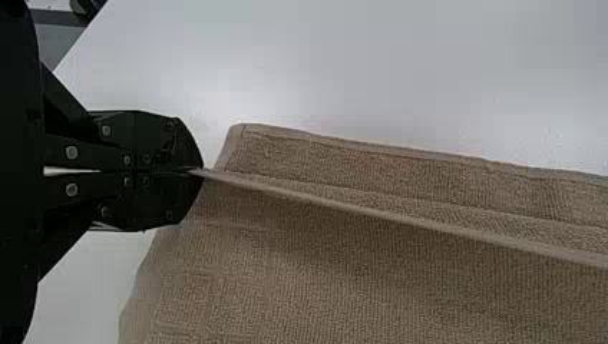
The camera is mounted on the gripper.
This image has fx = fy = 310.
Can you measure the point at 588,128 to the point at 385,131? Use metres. Approximately 0.142 m.
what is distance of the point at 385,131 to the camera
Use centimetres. Approximately 23.1 cm.
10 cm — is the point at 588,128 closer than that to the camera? No.
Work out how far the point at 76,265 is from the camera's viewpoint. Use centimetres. Approximately 20.6 cm.
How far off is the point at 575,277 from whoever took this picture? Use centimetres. Approximately 16.9 cm.
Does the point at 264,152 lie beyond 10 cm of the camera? Yes.
